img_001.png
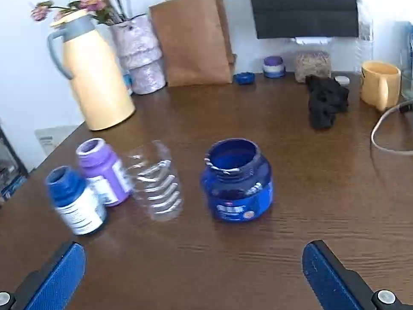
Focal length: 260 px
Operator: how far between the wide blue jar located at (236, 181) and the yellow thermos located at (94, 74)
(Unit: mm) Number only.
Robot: 463
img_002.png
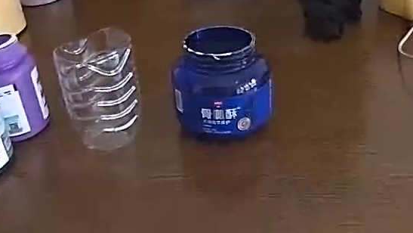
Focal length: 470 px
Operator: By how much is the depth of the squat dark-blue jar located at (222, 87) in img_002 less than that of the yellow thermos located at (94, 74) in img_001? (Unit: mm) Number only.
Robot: 198
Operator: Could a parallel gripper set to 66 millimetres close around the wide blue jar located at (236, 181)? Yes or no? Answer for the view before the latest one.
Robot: no
